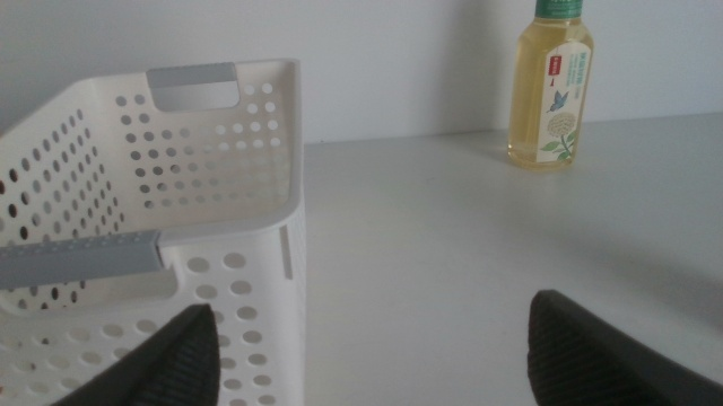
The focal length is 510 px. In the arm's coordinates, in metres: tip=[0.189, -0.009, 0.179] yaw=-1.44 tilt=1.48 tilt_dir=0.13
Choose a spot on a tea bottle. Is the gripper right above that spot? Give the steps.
Tea bottle: pixel (551, 91)
Where the gripper would land: below the picture
Error right in the picture ≈ 0.176 m
Error up in the picture ≈ 0.380 m
Picture right, in the arm's axes = (cos(yaw), sin(yaw)) = (cos(-1.44), sin(-1.44)) = (0.130, -0.991)
Picture up, in the arm's axes = (-sin(yaw), cos(yaw)) = (0.991, 0.130)
Move = error right × picture right + error up × picture up = 0.176 × (0.130, -0.991) + 0.380 × (0.991, 0.130) = (0.399, -0.125) m
Goal = tip + move = (0.189, -0.009) + (0.399, -0.125) = (0.588, -0.134) m
Distance to move = √(0.399² + (-0.125)²) = 0.418 m
Lined up (within 0.02 m)? 0.418 ≥ 0.02, so no
